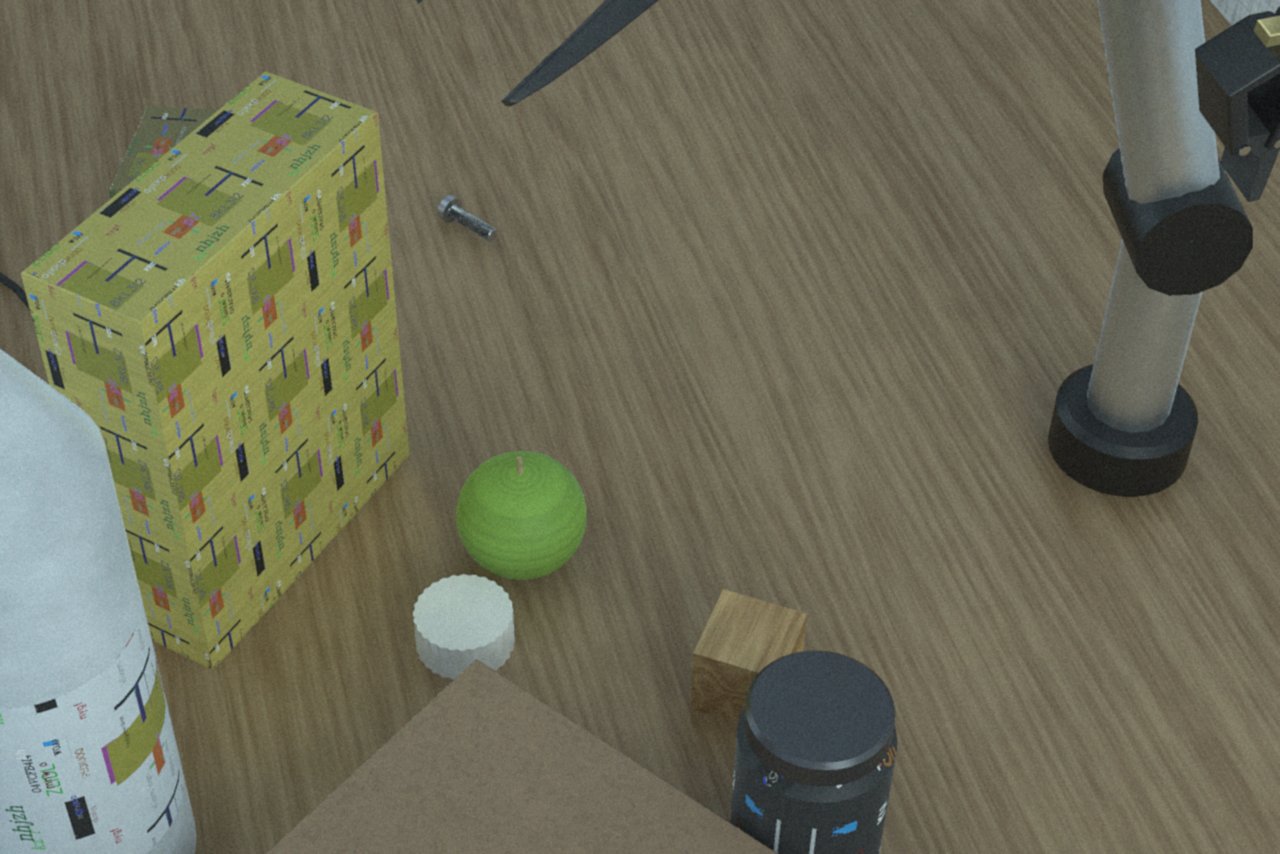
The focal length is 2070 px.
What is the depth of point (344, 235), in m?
0.92
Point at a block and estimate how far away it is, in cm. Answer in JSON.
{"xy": [740, 650], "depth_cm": 91.9}
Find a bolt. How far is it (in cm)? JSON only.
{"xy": [456, 213], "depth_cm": 118.5}
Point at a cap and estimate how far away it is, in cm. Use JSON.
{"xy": [463, 624], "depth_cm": 95.2}
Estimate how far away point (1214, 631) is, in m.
0.98
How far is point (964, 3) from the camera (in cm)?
136.4
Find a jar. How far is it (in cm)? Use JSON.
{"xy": [815, 756], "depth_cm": 80.8}
